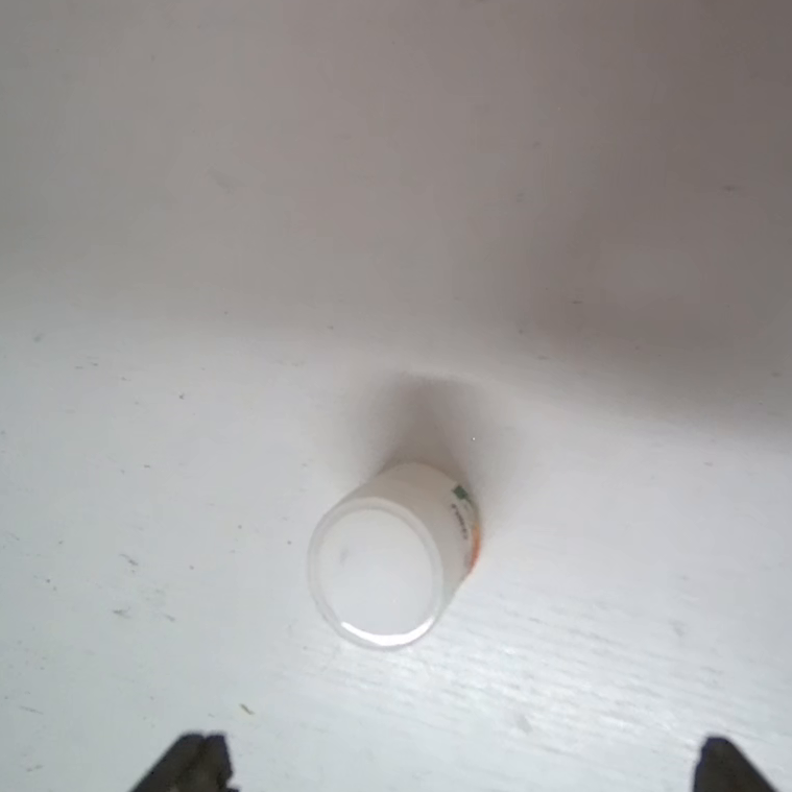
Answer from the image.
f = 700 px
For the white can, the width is 1.3 in.
